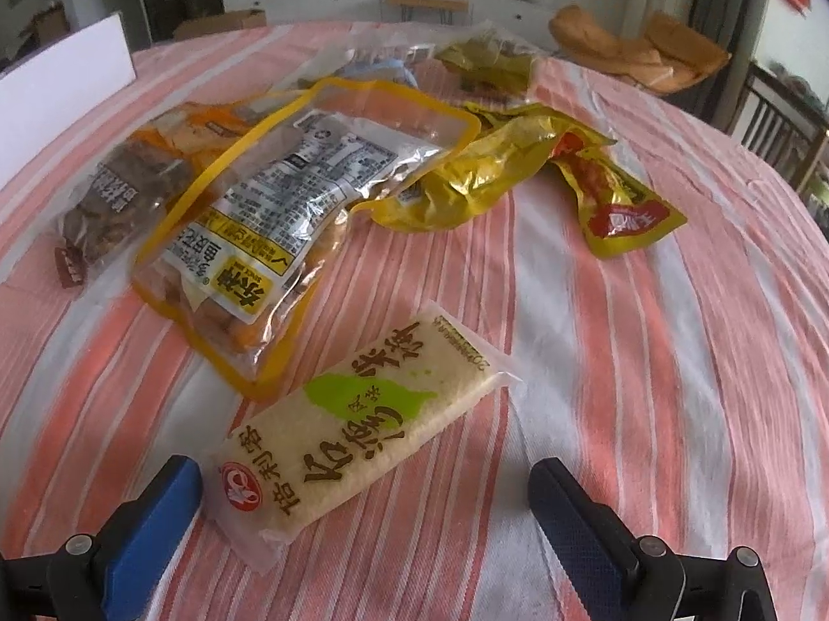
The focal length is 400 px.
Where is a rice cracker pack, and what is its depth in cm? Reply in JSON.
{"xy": [360, 425], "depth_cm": 9.9}
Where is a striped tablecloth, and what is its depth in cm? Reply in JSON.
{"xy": [654, 374], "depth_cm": 11.3}
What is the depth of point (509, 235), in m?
0.147
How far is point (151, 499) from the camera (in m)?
0.077
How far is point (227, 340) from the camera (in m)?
0.119
